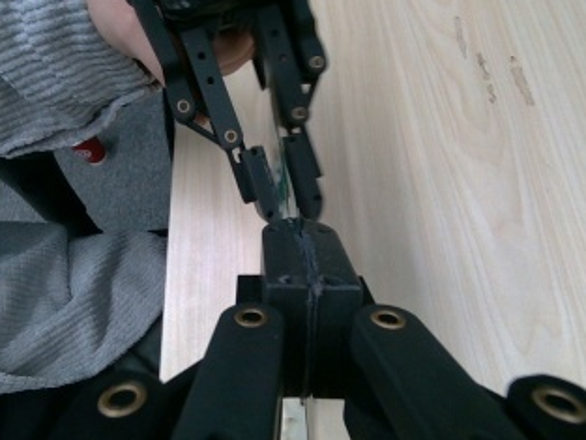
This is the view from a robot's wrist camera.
Looking at the point at <201, 182> and the point at <306, 73>, the one further back is the point at <201, 182>.
Looking at the point at <373, 369> and the point at <27, 100>, the one further back is the point at <27, 100>.
Looking at the point at <330, 296> and the point at <236, 255>, the one further back is the point at <236, 255>.
